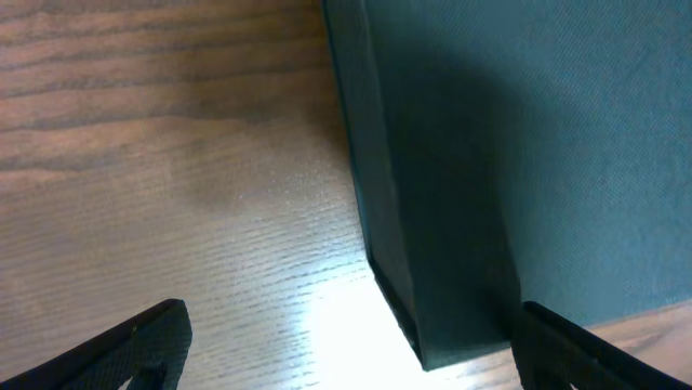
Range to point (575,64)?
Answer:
Approximately 9.4 cm.
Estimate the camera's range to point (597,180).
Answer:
Approximately 9.8 cm.
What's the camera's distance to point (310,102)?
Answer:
Approximately 17.0 cm.
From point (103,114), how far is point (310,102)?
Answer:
Approximately 9.6 cm.
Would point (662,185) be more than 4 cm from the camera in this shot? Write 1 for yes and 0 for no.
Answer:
1
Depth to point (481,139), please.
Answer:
Approximately 9.3 cm.
